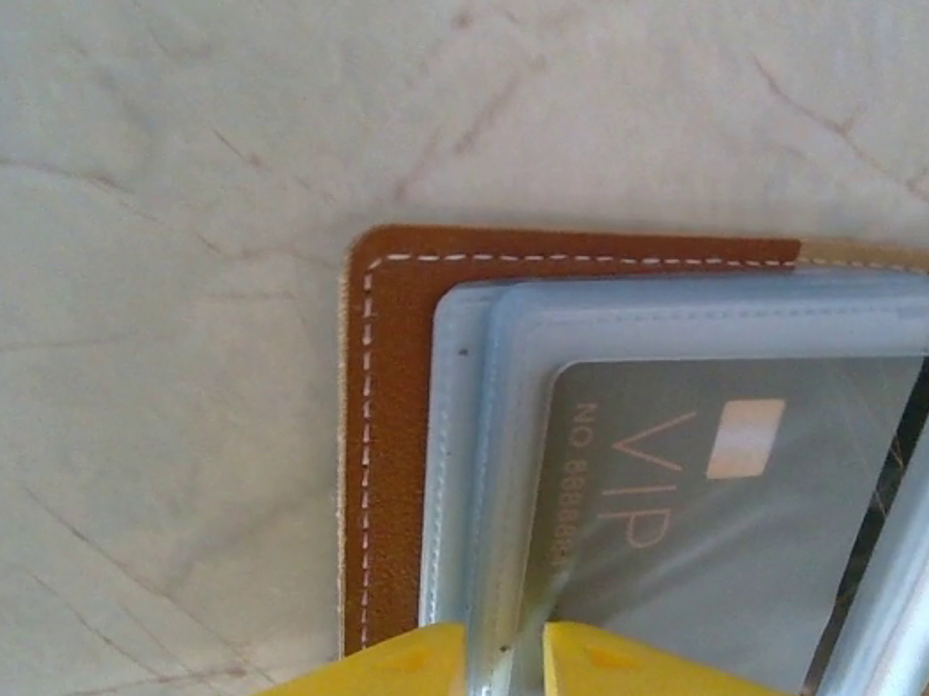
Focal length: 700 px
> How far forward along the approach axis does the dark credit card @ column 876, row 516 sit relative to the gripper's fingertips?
0.5 inches from the fingertips.
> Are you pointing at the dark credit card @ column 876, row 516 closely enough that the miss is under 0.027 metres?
no
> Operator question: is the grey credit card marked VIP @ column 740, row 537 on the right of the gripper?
yes
